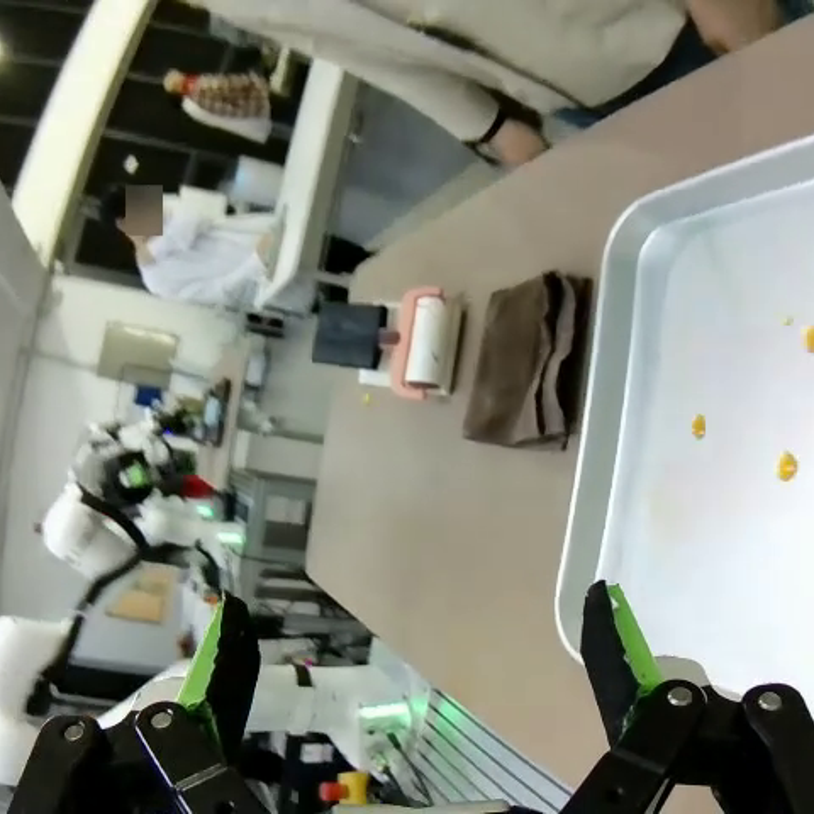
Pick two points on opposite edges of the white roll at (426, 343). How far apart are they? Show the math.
Real span ≈ 10.2 cm
Edge pixels: (421, 383), (432, 298)
Span in pixels = √((432 - 421)² + (383 - 298)²) = 86 px
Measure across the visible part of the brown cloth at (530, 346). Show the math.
Real span ≈ 16.6 cm
Edge pixels: (515, 446), (542, 275)
Span in pixels = √((542 - 515)² + (446 - 275)²) = 173 px
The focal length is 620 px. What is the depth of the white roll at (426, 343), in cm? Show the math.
Distance from the camera = focal length · real span / span in pixels = 620 · 10.2 / 86 = 73.5 cm
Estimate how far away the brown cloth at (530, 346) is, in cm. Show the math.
Distance from the camera = focal length · real span / span in pixels = 620 · 16.6 / 173 = 59.5 cm
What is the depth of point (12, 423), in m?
5.028
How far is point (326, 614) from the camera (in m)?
2.544
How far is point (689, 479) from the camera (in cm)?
38.9
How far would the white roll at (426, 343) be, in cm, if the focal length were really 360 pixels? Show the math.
Distance from the camera = focal length · real span / span in pixels = 360 · 10.2 / 86 = 42.7 cm
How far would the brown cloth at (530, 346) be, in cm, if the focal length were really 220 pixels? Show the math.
Distance from the camera = focal length · real span / span in pixels = 220 · 16.6 / 173 = 21.1 cm
